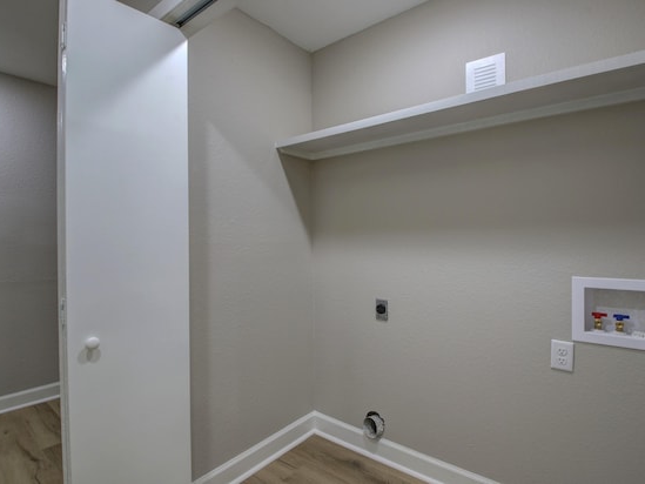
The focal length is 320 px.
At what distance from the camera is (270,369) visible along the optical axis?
6.62 feet

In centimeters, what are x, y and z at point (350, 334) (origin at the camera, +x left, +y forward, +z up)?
(-19, 214, -61)

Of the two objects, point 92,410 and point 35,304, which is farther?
point 35,304

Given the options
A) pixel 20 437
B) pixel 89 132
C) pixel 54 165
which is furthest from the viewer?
pixel 54 165

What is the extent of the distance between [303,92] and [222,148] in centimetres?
83

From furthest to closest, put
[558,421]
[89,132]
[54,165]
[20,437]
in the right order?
[54,165] → [20,437] → [558,421] → [89,132]

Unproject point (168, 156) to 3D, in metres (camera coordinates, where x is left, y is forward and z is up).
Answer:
(0.62, 1.30, 0.34)

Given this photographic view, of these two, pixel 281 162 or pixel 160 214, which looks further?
pixel 281 162

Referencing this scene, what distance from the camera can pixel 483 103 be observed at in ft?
4.52

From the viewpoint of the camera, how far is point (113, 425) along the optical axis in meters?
1.15

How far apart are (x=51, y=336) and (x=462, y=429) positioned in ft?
8.87

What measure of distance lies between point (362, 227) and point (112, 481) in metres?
1.67

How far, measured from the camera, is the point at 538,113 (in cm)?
145

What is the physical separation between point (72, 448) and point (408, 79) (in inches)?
88.1

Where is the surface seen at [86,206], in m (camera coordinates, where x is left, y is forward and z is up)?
(0.79, 1.09, 0.12)

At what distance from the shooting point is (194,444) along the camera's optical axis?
5.31 feet

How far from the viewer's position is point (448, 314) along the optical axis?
1.75 meters

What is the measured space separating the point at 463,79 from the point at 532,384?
1.55 metres

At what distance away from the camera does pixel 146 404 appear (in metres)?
1.24

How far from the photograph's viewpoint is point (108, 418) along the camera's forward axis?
1141 mm

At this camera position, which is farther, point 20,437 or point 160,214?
point 20,437

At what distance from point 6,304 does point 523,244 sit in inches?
122

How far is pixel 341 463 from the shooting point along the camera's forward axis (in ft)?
6.37
